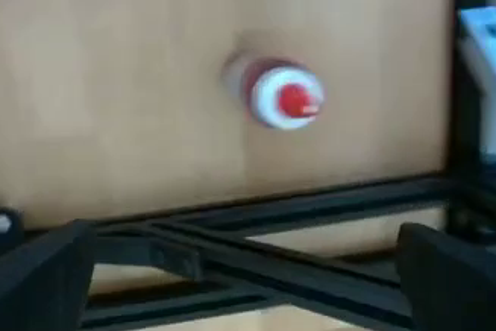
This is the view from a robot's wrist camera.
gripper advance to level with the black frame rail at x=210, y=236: 0.154 m.
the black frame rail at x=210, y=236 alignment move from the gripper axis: Left: 0.004 m, down: 0.084 m.
